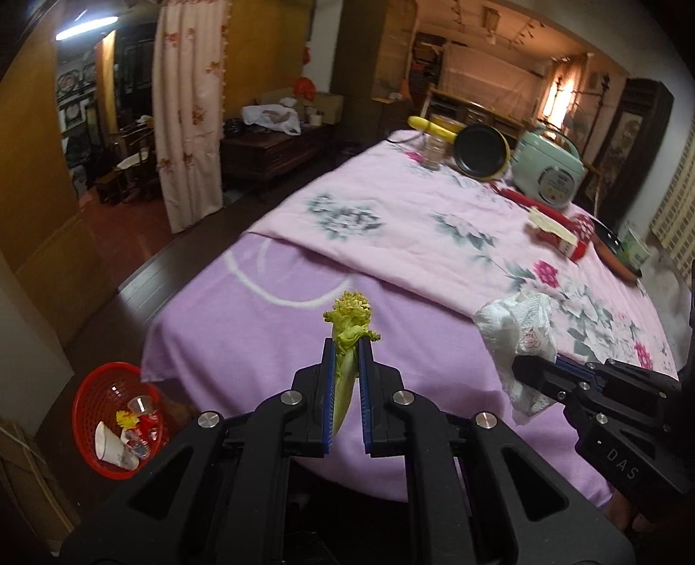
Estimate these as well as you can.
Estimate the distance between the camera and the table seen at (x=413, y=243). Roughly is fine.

Around 32 cm.

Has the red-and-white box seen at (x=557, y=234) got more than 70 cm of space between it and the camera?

No.

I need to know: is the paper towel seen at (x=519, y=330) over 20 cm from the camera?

No.

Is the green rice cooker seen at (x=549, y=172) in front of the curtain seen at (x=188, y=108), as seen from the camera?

Yes.

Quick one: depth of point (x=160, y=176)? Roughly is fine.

Around 131 cm.

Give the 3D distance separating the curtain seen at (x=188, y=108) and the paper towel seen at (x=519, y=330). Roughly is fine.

Around 180 cm.

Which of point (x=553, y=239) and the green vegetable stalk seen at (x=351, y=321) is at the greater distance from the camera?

Point (x=553, y=239).

